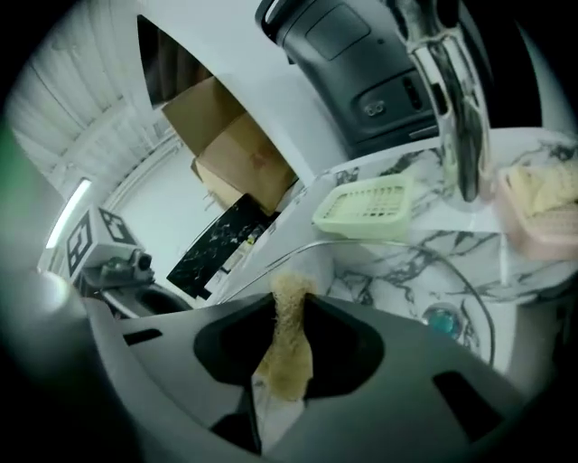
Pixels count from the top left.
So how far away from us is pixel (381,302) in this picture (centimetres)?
Roughly 17.5 centimetres.
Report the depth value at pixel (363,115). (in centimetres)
Roughly 31.1 centimetres.
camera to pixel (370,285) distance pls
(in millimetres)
Roughly 208 millimetres.
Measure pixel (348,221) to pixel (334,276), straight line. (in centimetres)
Roughly 16.5 centimetres.
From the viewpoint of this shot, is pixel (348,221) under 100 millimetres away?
No.
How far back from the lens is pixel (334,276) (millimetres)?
Roughly 264 millimetres.
